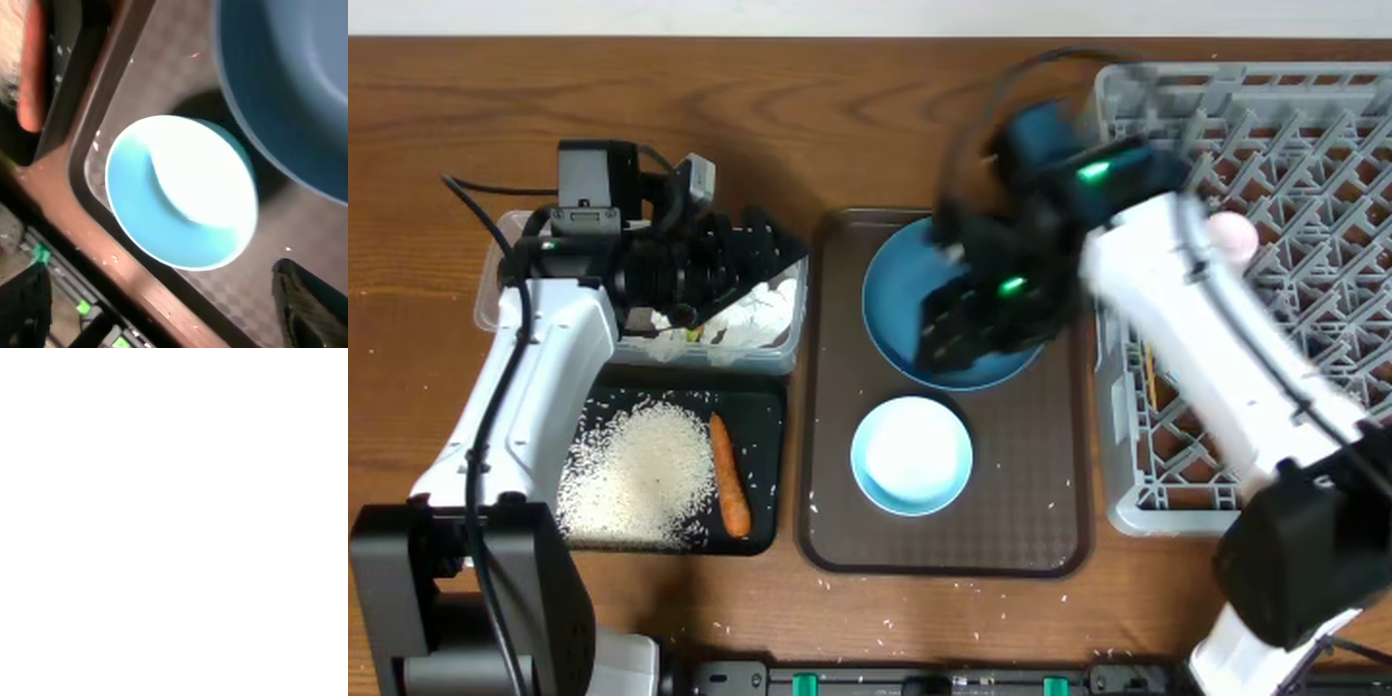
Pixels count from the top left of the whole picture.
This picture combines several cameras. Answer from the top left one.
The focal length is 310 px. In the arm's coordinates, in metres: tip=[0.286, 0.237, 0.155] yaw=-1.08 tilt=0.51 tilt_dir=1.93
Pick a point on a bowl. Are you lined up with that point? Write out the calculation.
Bowl: pixel (183, 194)
Going straight down, the gripper lands at: (251, 168)
Error right in the picture ≈ -0.064 m
Error up in the picture ≈ -0.050 m
Picture right, in the arm's axes = (cos(yaw), sin(yaw)) = (cos(-1.08), sin(-1.08)) = (0.471, -0.882)
Picture up, in the arm's axes = (-sin(yaw), cos(yaw)) = (0.882, 0.471)
Move = error right · picture right + error up · picture up = -0.064 · (0.471, -0.882) + (-0.050) · (0.882, 0.471) = (-0.074, 0.033) m
Target = tip + move = (0.286, 0.237) + (-0.074, 0.033) = (0.212, 0.270) m
Distance to move = √((-0.074)² + 0.033²) = 0.081 m
Lined up (within 0.02 m)? 0.081 ≥ 0.02, so no
